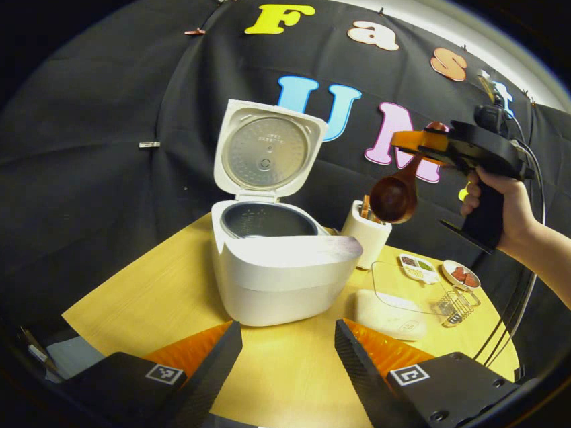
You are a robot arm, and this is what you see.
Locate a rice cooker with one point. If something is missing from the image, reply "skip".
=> <278, 271>
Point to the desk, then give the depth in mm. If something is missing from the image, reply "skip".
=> <157, 297>, 340 mm
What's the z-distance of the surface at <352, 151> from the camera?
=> 777 mm
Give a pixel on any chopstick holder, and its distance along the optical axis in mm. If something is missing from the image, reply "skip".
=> <366, 234>, 550 mm
